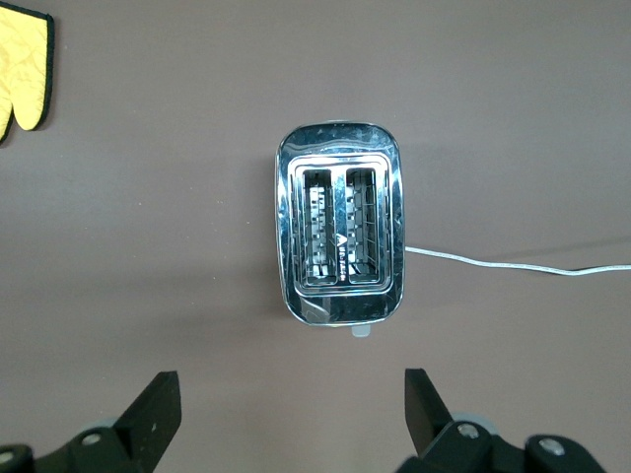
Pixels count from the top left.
From the camera, point (452, 304) is more distant than the toaster @ (340, 236) by 19.4cm.
Relative to the camera, point (537, 21) sits at a depth of 62.0cm.
From the viewpoint of this photo, point (97, 90) is 61.6cm away.
As for point (339, 432) and point (449, 426), the farther away is point (339, 432).
